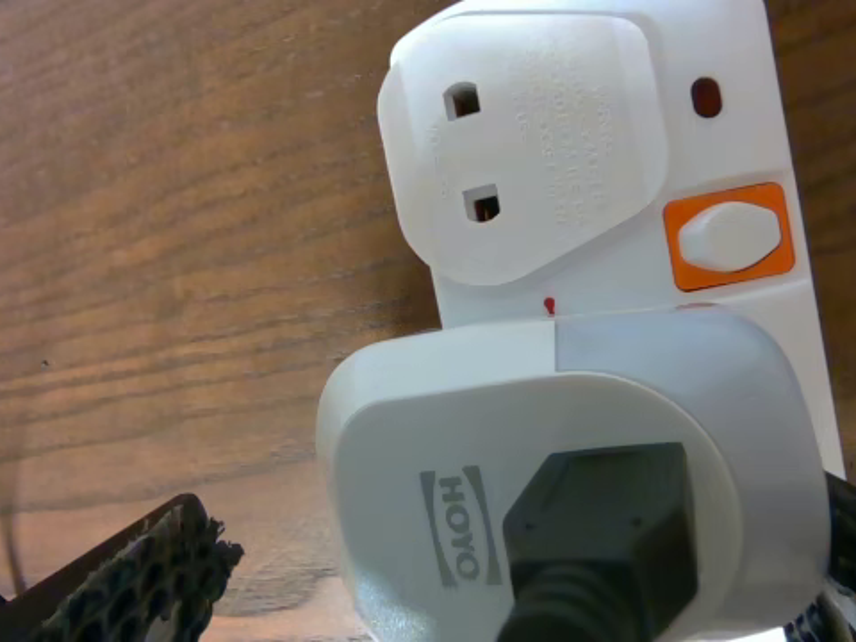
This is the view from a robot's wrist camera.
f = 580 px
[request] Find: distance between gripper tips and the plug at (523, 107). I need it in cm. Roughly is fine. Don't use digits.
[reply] Seven centimetres
